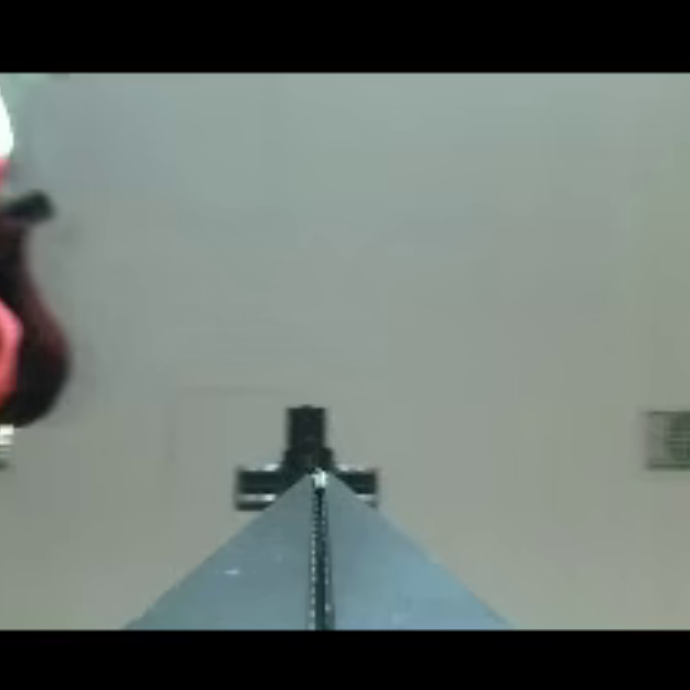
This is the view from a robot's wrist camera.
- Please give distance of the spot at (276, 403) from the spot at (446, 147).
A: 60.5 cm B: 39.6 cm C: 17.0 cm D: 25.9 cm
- C: 17.0 cm
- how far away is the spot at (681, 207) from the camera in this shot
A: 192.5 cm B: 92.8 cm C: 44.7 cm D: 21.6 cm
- C: 44.7 cm
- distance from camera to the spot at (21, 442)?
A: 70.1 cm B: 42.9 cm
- B: 42.9 cm
